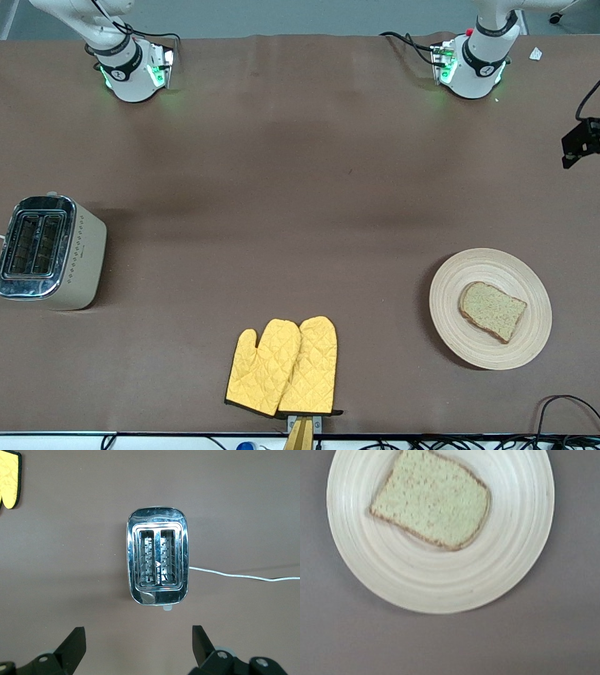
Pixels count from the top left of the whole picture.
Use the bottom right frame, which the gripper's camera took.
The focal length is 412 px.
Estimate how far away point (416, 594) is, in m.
0.582
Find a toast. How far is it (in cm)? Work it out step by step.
Pixel: (431, 494)
Endpoints: (390, 474), (481, 524)
Size in the image = sqrt((481 - 390)**2 + (524 - 474)**2) = 104 px
Real size ~ 14.1 cm
Distance = focal length * real size / size in the image = 412 * 14.1 / 104 = 55.9 cm
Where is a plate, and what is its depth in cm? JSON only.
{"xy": [510, 545], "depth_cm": 56.9}
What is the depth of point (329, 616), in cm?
60.7
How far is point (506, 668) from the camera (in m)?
0.606
